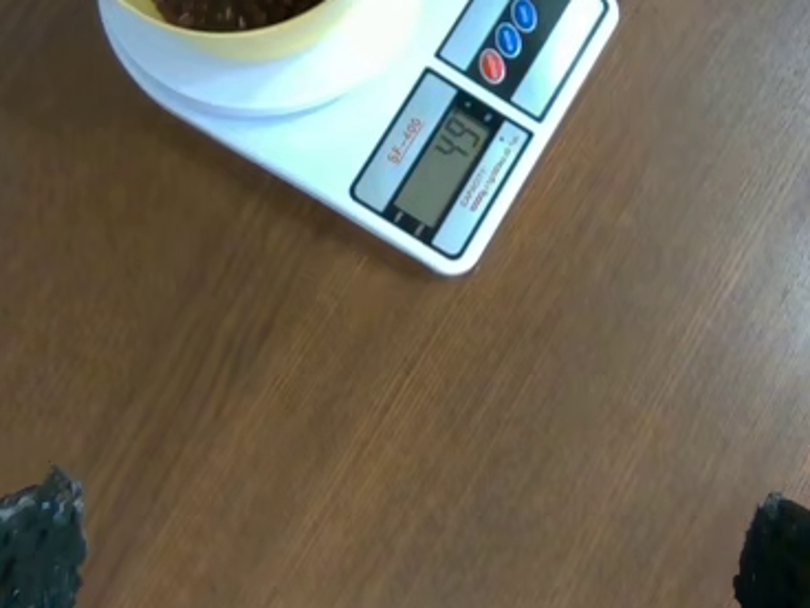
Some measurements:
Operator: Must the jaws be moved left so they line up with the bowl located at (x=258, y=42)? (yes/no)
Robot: Yes.
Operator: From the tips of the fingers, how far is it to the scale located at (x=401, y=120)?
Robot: Something like 24.0 cm.
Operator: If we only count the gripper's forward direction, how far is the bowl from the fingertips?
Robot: The bowl is 20.2 cm ahead.
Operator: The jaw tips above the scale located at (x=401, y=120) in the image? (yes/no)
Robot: No.
